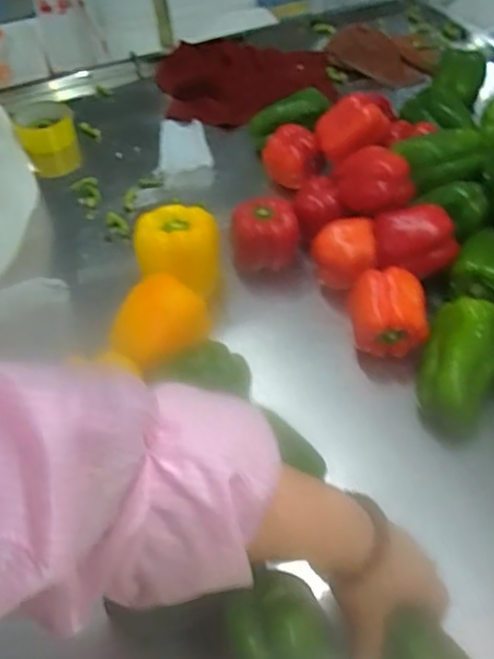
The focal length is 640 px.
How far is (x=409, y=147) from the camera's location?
74.2cm

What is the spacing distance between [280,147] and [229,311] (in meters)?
0.26

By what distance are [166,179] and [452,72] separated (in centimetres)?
44.5

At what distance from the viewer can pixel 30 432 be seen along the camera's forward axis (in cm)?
27.3

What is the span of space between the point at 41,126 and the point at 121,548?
779 mm

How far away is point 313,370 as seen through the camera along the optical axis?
0.70 meters

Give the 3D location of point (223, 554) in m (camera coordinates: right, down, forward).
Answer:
(-0.012, 0.118, 0.342)

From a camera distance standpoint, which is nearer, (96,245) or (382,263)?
(382,263)

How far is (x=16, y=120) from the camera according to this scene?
980mm

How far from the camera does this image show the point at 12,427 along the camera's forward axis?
0.912ft

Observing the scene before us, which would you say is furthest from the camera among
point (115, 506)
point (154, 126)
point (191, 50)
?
point (191, 50)

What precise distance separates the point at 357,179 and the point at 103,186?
38.0 cm

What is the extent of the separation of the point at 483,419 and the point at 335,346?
17.5 centimetres

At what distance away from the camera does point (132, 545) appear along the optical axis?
12.93 inches

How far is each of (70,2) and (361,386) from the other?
58.83 inches

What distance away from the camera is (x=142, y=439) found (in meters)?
0.33

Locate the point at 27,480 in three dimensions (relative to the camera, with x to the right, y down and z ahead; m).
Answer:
(-0.094, 0.064, 0.278)

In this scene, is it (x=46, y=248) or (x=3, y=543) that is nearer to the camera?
(x=3, y=543)

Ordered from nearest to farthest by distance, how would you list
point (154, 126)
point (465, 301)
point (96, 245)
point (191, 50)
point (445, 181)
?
point (465, 301) → point (445, 181) → point (96, 245) → point (154, 126) → point (191, 50)

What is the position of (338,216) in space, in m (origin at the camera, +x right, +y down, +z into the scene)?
(0.109, -0.135, 0.742)

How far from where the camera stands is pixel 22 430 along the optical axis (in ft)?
0.90

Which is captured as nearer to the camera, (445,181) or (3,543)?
(3,543)

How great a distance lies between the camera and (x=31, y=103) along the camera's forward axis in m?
1.00
